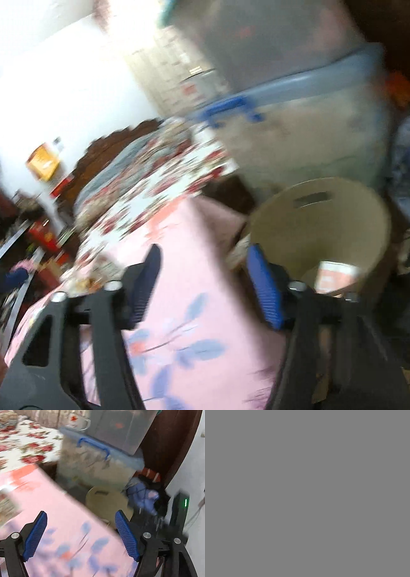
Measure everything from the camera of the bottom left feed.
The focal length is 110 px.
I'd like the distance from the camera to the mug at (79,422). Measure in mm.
464 mm

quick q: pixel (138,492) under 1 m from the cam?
yes

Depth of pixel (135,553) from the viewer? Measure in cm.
7.6 cm

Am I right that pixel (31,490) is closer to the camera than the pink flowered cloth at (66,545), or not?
no

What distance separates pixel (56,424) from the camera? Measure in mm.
1113 mm

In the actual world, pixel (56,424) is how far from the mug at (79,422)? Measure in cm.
91.6 cm

